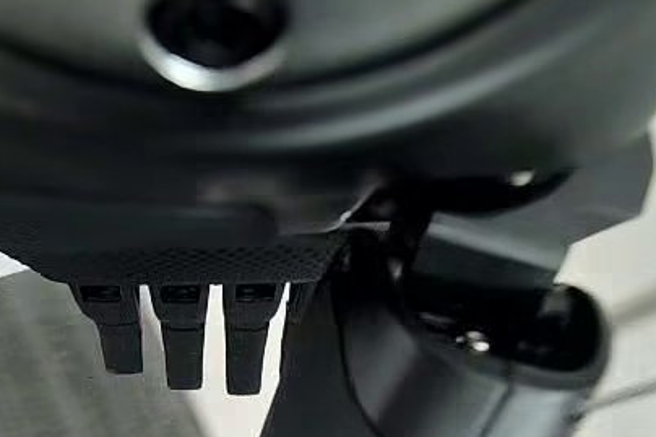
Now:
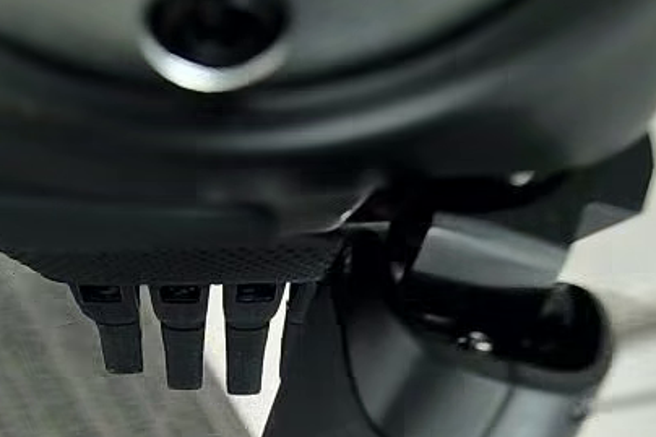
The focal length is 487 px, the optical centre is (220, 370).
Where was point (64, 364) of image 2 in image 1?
[58, 394]
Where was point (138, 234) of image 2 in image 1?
on the gripper
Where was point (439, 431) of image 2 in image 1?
on the gripper
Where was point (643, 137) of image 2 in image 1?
on the gripper
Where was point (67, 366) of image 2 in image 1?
[61, 395]
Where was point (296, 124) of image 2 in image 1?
on the gripper
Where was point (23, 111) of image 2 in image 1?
on the gripper
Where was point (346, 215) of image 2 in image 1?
on the gripper
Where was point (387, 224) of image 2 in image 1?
on the gripper
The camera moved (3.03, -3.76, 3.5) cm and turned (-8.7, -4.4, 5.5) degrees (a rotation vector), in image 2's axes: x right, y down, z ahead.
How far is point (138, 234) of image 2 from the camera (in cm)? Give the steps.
In image 1: it moves with the camera, so can't triangulate
Depth by eye ≈ 6.3 cm
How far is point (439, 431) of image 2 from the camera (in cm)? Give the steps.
In image 1: it moves with the camera, so can't triangulate
Depth by eye ≈ 5.1 cm
